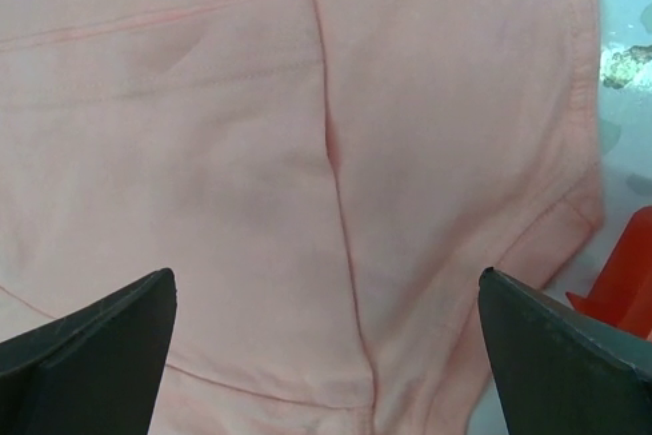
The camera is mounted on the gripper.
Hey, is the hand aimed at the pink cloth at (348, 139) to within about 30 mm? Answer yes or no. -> Yes.
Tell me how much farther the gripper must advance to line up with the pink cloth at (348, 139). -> 80 mm.
